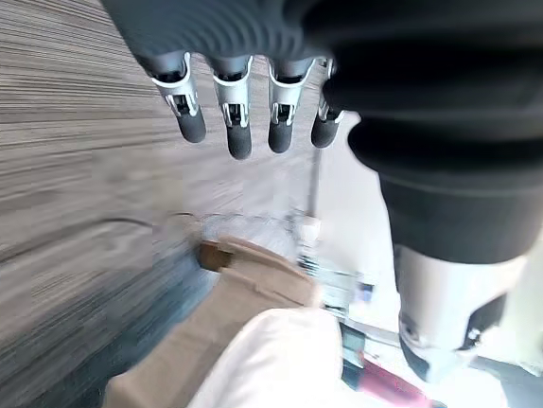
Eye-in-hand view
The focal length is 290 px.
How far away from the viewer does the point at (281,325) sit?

81.0 cm

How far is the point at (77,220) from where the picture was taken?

82.1 cm

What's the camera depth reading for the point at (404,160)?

7.1 cm

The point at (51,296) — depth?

77.9 cm

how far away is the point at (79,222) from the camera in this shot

83.0 cm

